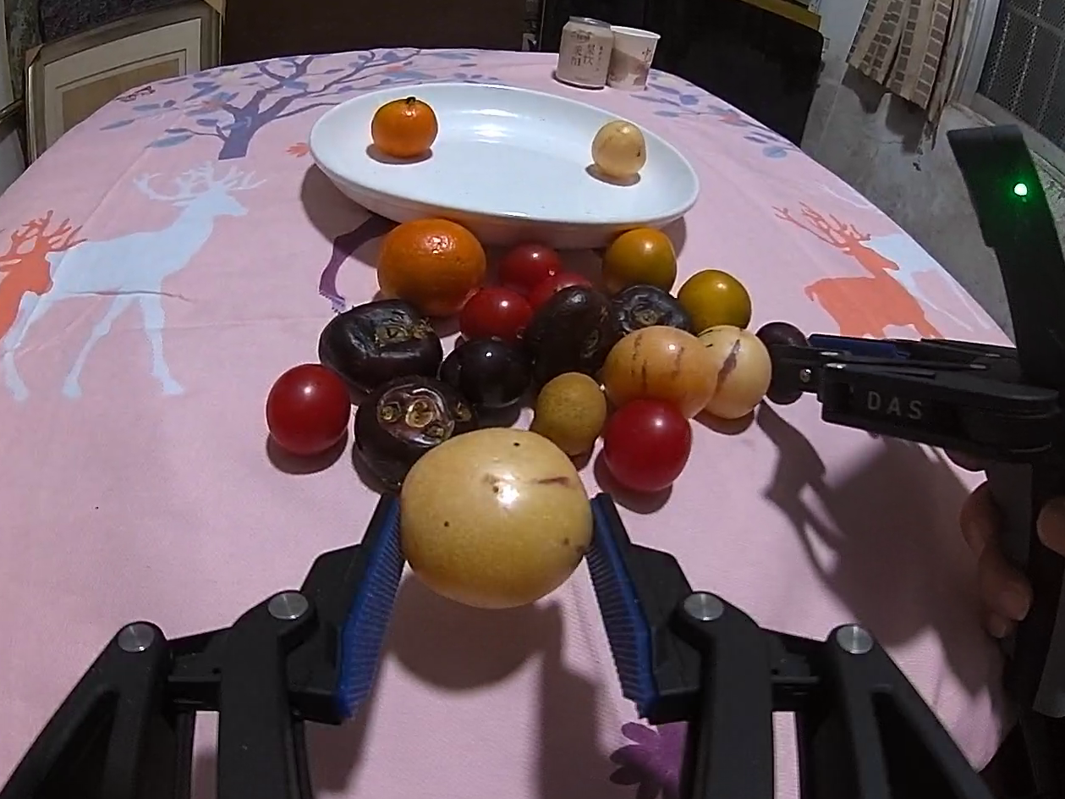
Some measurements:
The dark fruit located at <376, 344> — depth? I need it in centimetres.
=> 18.9 centimetres
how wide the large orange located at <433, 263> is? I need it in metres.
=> 0.045 metres
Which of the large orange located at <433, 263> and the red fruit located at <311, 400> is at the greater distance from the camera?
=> the large orange
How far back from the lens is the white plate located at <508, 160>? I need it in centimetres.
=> 35.3 centimetres
